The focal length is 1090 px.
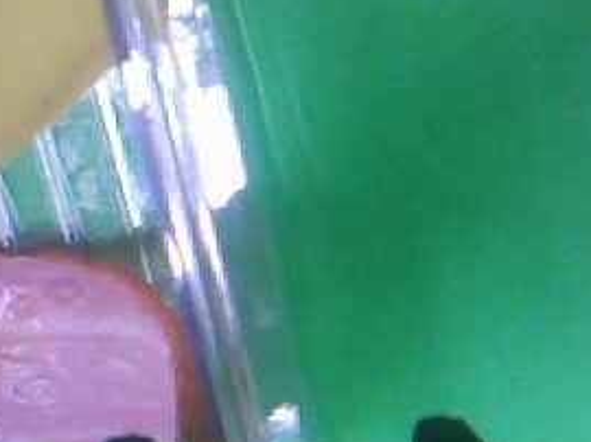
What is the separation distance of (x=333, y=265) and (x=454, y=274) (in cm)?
1.9

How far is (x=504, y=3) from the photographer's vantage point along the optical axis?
15.8 cm

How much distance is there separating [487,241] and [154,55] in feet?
0.193

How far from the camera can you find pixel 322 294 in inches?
7.10

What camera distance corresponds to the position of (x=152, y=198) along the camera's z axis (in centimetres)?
17.6

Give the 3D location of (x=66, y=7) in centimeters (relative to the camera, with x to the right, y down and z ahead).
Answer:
(-2.1, -2.0, 10.2)

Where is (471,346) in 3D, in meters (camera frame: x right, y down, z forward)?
(0.029, 0.021, 0.179)

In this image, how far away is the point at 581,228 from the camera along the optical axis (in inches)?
6.62

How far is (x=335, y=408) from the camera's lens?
188mm

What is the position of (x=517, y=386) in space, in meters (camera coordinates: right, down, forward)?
(0.036, 0.027, 0.180)

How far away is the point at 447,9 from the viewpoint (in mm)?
159

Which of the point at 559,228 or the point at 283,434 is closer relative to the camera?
the point at 559,228

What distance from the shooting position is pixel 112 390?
17.1cm

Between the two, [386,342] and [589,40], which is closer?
[589,40]

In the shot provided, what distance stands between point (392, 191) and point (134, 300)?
4.4 cm

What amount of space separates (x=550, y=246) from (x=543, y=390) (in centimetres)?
2.6

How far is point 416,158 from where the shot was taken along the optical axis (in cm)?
16.9

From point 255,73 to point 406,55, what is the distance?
23mm

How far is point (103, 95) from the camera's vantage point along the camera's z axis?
0.561ft

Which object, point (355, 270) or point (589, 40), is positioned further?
point (355, 270)
